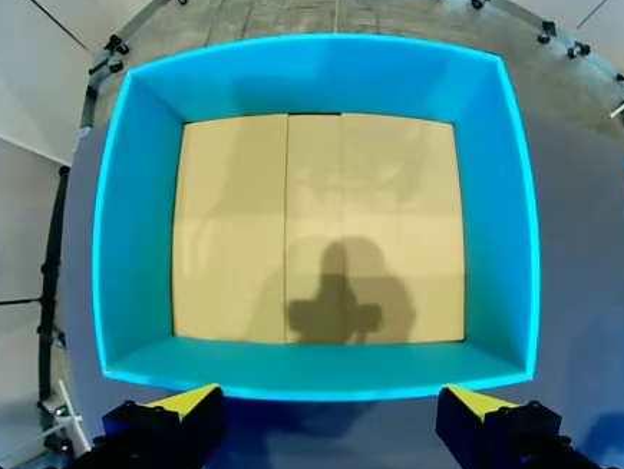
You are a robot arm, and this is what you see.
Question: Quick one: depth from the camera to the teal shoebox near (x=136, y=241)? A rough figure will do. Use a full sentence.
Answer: Seen from the camera, the teal shoebox near (x=136, y=241) lies at a depth of 11 inches.

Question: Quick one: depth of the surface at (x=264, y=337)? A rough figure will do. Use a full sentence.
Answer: Seen from the camera, the surface at (x=264, y=337) lies at a depth of 13 inches.

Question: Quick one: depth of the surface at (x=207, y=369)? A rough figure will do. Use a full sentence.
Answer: Seen from the camera, the surface at (x=207, y=369) lies at a depth of 9 inches.

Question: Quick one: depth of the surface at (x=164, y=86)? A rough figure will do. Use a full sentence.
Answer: Seen from the camera, the surface at (x=164, y=86) lies at a depth of 11 inches.

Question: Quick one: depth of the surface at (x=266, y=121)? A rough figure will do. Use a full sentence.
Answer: Seen from the camera, the surface at (x=266, y=121) lies at a depth of 14 inches.

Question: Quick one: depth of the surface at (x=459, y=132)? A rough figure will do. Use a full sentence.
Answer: Seen from the camera, the surface at (x=459, y=132) lies at a depth of 13 inches.

